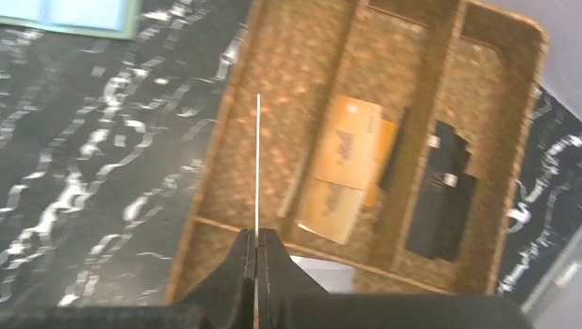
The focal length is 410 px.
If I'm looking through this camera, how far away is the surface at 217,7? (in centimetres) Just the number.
39.6

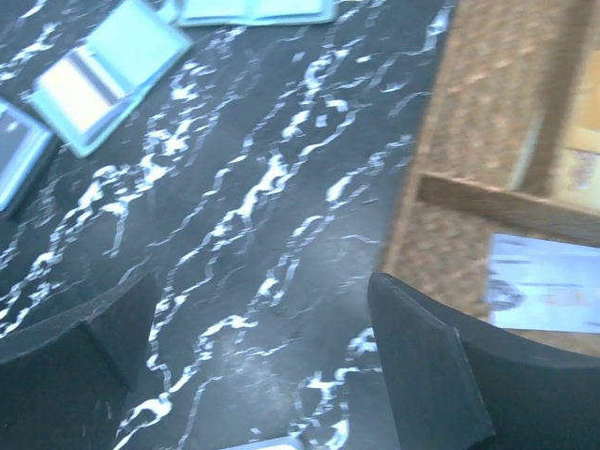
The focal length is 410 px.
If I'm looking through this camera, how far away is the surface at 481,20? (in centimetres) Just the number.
35.9

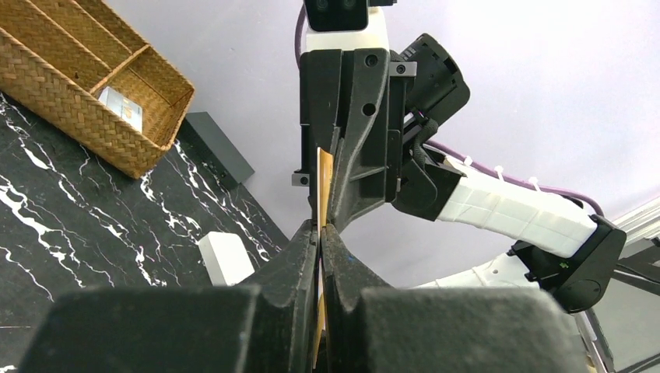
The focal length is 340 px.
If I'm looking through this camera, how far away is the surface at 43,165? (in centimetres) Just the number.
33.5

